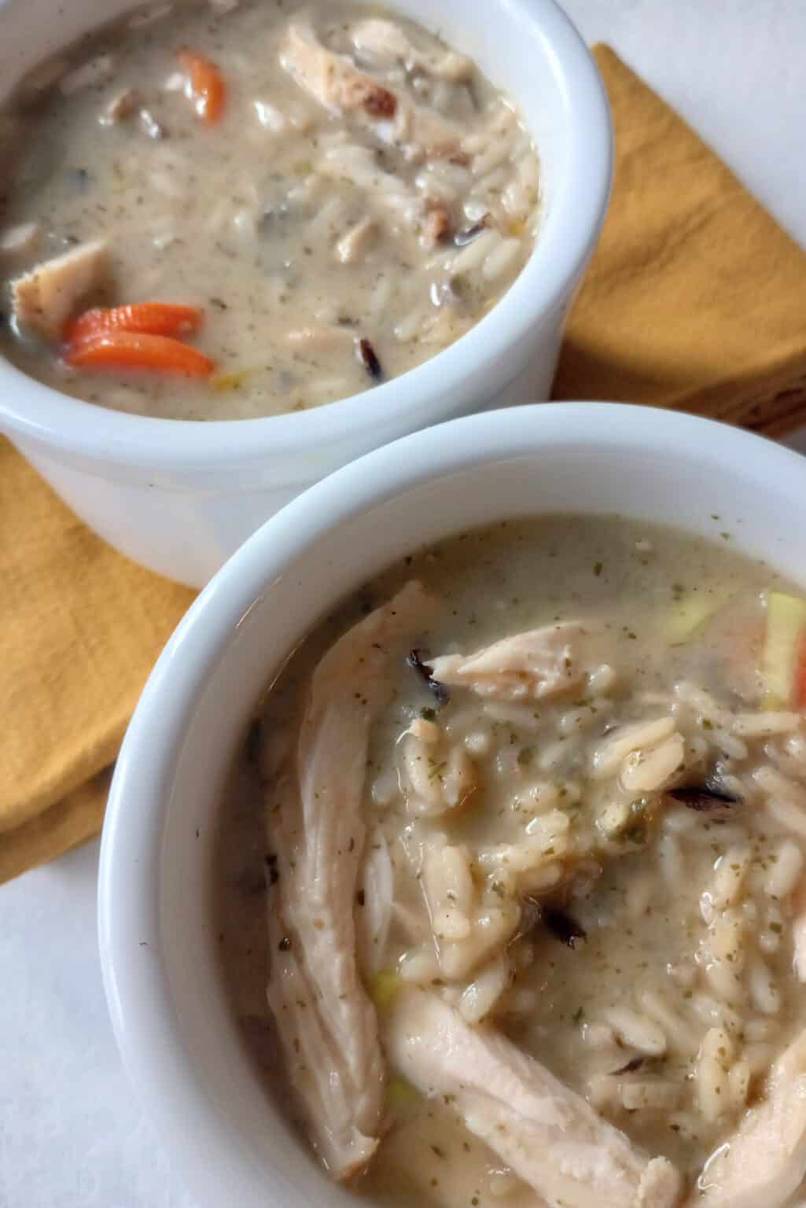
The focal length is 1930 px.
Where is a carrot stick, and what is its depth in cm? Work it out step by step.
Position in the image: (139, 354)
Edge pixels: (68, 348), (213, 362)
Size in pixels = √((213 - 68)² + (362 - 348)²) = 146 px
Physical size ≈ 2.2 cm
Depth = focal length × physical size / size in pixels = 1930 × 2.2 / 146 = 29.1 cm
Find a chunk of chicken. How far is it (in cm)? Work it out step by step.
Position in the image: (330, 887)
Edge pixels: (335, 1176), (349, 631)
Size in pixels = √((349 - 335)² + (1176 - 631)²) = 545 px
Physical size ≈ 7.1 cm
Depth = focal length × physical size / size in pixels = 1930 × 7.1 / 545 = 25.1 cm
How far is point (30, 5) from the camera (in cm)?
31.7
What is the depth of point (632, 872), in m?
0.254
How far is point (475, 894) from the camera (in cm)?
24.8
